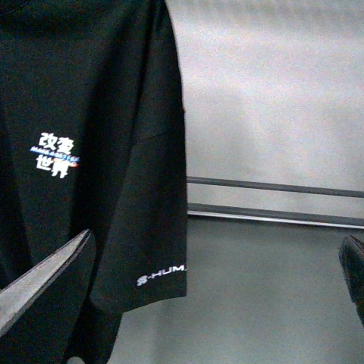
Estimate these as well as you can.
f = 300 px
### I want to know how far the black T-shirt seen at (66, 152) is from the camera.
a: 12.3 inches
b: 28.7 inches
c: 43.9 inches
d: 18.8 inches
a

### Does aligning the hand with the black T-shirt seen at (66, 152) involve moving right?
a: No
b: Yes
a

